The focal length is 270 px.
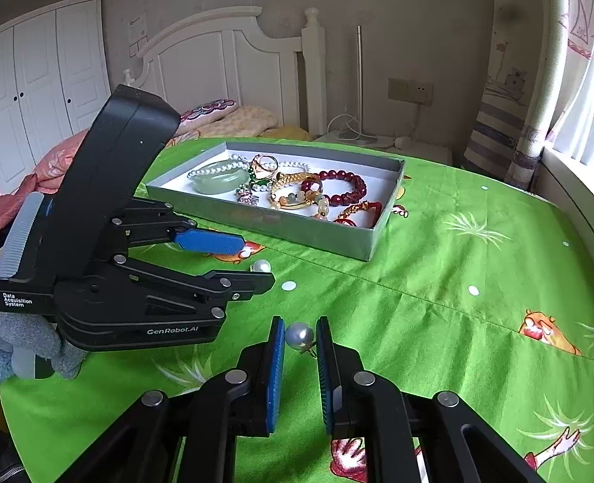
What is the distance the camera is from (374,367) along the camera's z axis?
0.463 feet

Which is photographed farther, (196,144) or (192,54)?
(192,54)

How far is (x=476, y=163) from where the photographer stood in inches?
24.06

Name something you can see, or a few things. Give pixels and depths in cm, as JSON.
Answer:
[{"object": "white headboard", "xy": [220, 57], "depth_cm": 109.5}, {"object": "green bedspread", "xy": [452, 321], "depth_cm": 15.7}]

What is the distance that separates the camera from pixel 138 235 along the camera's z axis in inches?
6.18

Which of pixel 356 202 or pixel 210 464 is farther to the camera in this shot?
pixel 356 202

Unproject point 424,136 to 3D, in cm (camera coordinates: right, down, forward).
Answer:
(50.0, -42.6, 93.2)

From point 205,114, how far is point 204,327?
1.09 metres

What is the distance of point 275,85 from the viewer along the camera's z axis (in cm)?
107.1

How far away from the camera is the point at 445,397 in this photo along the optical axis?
0.06 m

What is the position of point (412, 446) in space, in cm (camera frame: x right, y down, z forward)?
(2.6, 4.6, 4.4)

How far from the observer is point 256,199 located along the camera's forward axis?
28.5 cm

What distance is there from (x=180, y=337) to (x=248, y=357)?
0.141 feet

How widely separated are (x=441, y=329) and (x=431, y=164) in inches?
12.38

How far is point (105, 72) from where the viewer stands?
151.8 cm

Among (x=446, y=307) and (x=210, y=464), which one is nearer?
(x=210, y=464)

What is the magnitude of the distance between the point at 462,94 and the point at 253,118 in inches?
33.75

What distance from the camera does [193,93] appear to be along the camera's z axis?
1.30 metres
